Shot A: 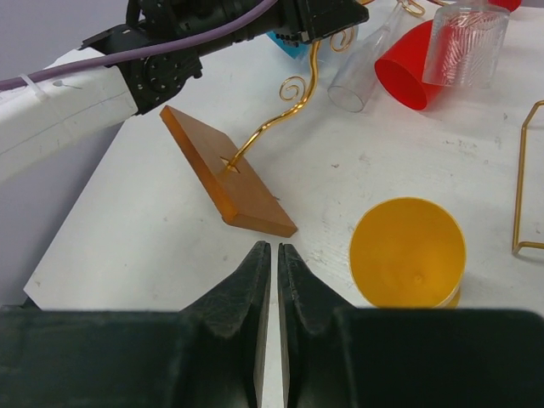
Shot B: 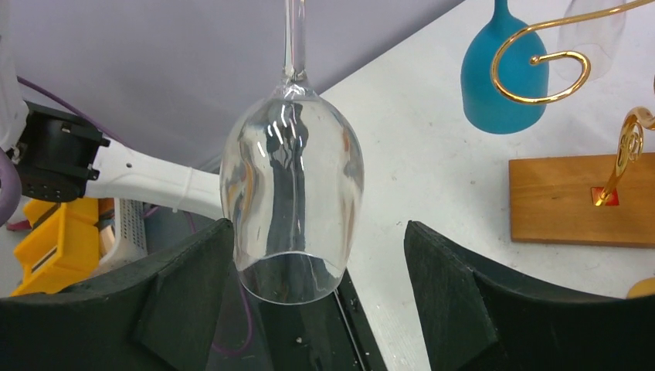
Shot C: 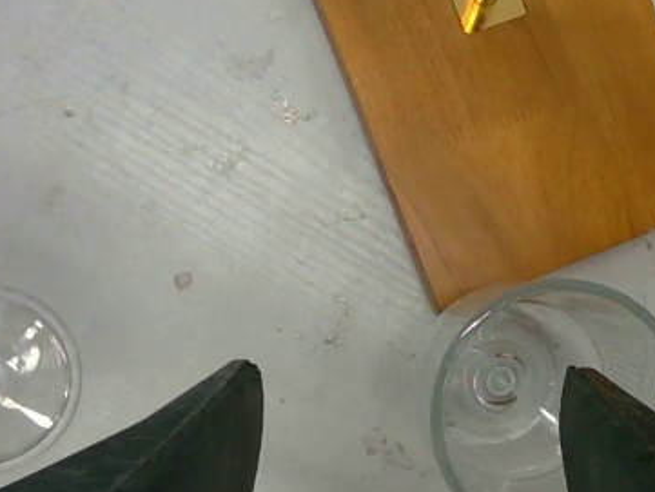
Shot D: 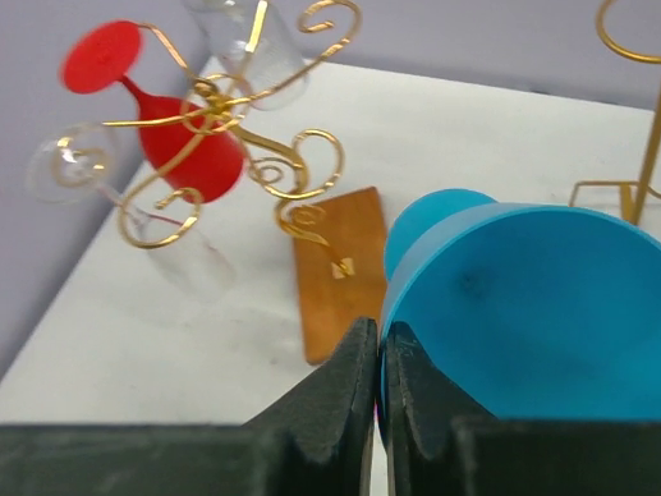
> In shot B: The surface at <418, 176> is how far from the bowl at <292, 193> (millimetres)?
about 470 millimeters
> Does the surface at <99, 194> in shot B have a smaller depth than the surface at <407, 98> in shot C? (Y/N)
N
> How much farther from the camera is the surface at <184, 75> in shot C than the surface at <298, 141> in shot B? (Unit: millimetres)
190 millimeters
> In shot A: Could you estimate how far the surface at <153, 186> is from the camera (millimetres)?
about 626 millimeters
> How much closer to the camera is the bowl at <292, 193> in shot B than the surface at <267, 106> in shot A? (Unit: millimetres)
451 millimeters
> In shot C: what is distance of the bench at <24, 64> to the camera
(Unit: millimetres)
about 314 millimeters
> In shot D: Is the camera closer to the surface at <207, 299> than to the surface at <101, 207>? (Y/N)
Y
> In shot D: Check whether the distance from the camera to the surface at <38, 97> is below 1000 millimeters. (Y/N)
Y
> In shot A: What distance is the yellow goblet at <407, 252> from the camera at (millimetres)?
about 314 millimeters
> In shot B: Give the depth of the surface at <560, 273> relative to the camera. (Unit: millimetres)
about 420 millimeters
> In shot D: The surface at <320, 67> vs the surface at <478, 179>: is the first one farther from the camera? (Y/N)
Y
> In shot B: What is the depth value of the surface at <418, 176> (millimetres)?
about 565 millimeters
